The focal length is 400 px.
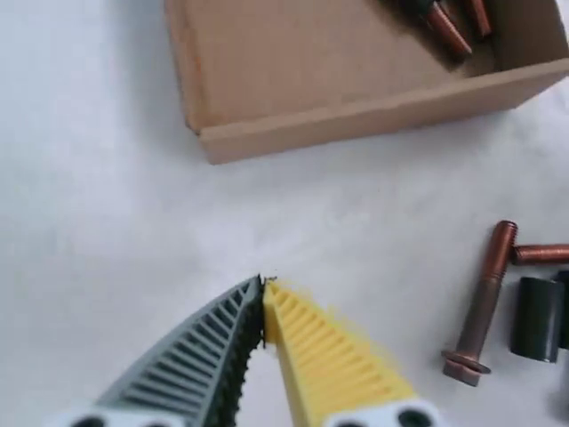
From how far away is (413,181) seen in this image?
0.196 metres

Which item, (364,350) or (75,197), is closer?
(364,350)

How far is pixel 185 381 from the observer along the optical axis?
0.281 feet

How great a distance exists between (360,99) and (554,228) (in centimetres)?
11.3

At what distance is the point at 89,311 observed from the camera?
175mm

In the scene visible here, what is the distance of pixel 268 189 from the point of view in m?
0.190

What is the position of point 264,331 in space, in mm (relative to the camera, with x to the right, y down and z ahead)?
(-6, 35, 122)

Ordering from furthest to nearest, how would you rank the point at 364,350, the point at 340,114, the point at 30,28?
the point at 30,28 > the point at 340,114 > the point at 364,350

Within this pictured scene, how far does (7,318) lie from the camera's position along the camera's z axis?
0.565 feet

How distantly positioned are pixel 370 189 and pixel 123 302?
12.4cm

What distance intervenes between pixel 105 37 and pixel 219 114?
6.8 cm

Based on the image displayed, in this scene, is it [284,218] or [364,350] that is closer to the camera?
[364,350]

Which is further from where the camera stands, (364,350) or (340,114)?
(340,114)

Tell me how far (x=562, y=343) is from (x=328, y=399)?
0.476ft

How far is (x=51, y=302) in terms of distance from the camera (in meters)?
0.175

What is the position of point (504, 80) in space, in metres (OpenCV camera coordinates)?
(0.090, -0.055, 0.165)

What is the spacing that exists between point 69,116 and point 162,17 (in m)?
0.067

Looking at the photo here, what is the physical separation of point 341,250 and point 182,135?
9.3 centimetres

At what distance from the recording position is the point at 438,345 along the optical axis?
184mm

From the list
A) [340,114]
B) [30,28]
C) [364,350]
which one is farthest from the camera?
[30,28]

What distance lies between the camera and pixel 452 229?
19.3cm

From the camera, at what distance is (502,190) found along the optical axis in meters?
0.197

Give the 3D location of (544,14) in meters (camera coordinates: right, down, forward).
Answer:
(0.112, -0.086, 0.172)
